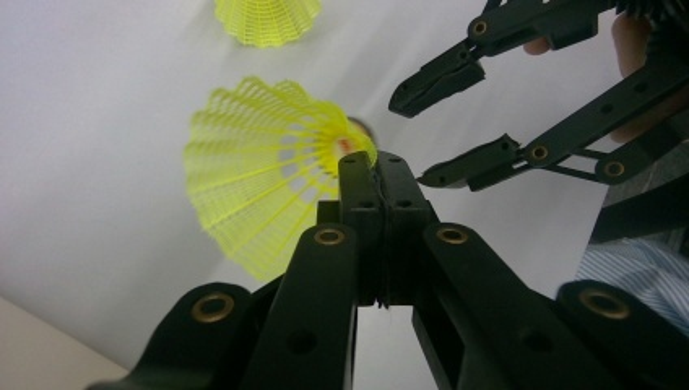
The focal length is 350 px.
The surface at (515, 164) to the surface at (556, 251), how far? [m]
That's roughly 0.161 m.
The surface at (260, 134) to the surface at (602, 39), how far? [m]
That's roughly 0.323 m.
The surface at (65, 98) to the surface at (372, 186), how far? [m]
That's roughly 0.211 m.
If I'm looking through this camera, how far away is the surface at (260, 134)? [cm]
Maybe 15.0 cm.
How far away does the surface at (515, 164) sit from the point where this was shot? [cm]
Its depth is about 13.8 cm.
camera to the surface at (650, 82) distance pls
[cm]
It's about 10.8 cm away.
